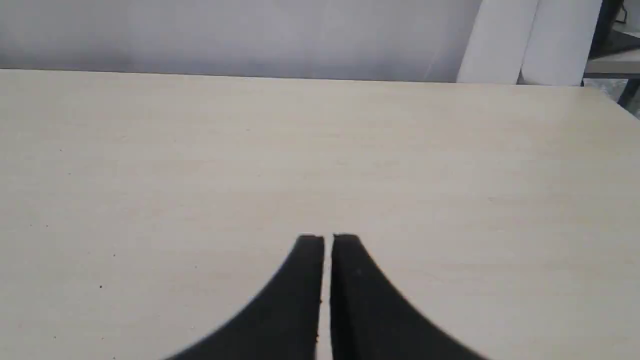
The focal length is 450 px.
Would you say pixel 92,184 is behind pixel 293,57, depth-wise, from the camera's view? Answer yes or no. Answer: no
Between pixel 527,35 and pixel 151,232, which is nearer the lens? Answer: pixel 151,232
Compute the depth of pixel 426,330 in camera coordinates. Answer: around 7.2 centimeters
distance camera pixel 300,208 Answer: around 41.7 centimeters
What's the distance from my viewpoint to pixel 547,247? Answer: around 39.4 centimeters
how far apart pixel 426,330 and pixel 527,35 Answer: around 71.4 centimeters
